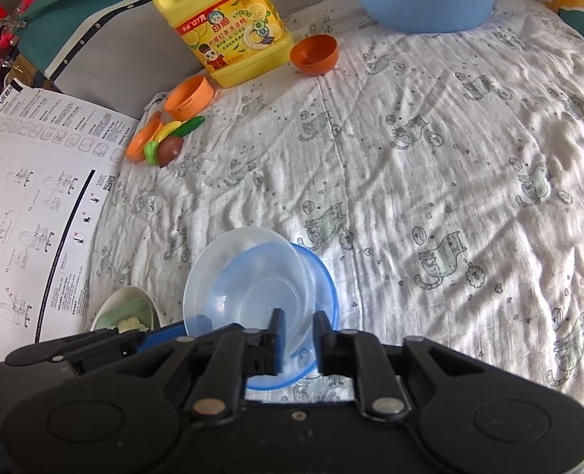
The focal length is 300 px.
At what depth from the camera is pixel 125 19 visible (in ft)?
1.485

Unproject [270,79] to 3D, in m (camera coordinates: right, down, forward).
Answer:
(-0.032, -0.234, 0.410)

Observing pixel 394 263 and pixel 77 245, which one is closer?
pixel 394 263

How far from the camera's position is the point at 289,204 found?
0.291 metres

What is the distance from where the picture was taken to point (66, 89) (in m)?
0.590

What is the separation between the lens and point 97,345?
0.149 m

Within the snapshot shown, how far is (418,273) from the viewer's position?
0.206m

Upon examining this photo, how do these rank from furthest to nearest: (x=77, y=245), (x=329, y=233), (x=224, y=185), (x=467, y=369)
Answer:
(x=77, y=245)
(x=224, y=185)
(x=329, y=233)
(x=467, y=369)

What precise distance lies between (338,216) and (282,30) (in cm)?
32.9

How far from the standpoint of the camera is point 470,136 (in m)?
0.231

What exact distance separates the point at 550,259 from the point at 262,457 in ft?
0.727

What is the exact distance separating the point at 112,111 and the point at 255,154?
1.952 ft

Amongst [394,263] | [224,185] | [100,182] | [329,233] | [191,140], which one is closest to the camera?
[394,263]

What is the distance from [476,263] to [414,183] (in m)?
0.086

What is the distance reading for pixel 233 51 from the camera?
0.401 meters

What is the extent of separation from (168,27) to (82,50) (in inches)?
10.32

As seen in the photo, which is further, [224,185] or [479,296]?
[224,185]

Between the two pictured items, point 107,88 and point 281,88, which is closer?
point 281,88

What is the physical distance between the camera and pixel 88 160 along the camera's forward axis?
0.568m

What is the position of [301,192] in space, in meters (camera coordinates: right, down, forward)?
(0.009, -0.043, 0.291)

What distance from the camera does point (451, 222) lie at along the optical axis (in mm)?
211

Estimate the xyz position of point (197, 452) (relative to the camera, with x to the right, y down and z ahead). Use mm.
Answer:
(-17, 38, 42)

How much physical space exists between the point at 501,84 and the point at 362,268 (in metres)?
0.253
